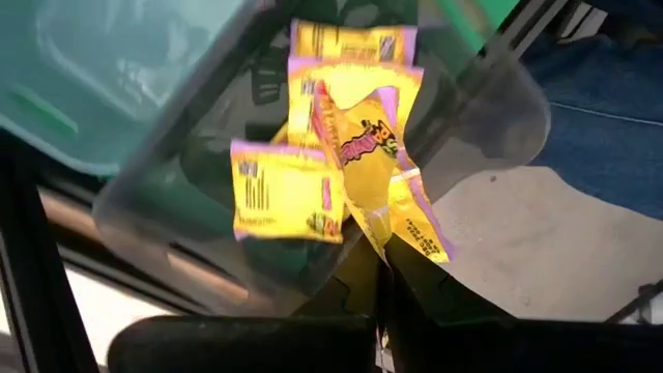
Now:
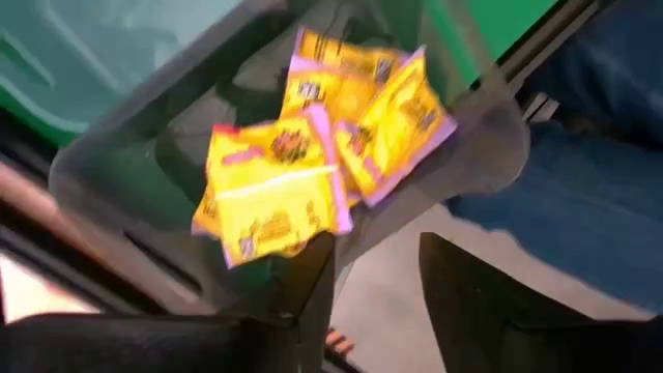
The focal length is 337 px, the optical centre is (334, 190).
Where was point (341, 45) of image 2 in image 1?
[338, 31]
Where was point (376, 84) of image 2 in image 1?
[382, 63]
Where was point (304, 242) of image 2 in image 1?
[333, 234]
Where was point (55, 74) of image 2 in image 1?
[76, 119]
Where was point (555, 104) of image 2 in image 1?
[602, 14]
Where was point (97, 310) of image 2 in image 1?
[166, 308]
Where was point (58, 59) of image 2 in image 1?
[75, 102]
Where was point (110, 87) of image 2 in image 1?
[127, 115]
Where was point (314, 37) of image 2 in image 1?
[309, 30]
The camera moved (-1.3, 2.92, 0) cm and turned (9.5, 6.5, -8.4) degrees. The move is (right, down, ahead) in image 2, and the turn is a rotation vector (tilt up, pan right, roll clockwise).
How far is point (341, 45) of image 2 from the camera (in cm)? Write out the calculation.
In image 1: (338, 31)
Lens distortion: small
Corrected for the turn = (338, 31) rotated by (-9.5, -6.5, 8.4) degrees = (319, 94)
Disparity in y = 94 - 45 = 49 px
Pixels from centre = 94 - 190 = -96 px
Depth = (focal length * move down - pixels from centre * move ahead) / disparity = (337 * 2.92 - (-96) * 0) / 49 = (984.04 - 0) / 49 = 984.04 / 49 = 20.1 cm
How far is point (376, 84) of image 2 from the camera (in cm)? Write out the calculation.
In image 1: (382, 63)
Lens distortion: small
Corrected for the turn = (382, 63) rotated by (-9.5, -6.5, 8.4) degrees = (355, 130)
Disparity in y = 130 - 84 = 46 px
Pixels from centre = 130 - 190 = -60 px
Depth = (focal length * move down - pixels from centre * move ahead) / disparity = (337 * 2.92 - (-60) * 0) / 46 = (984.04 - 0) / 46 = 984.04 / 46 = 21.4 cm
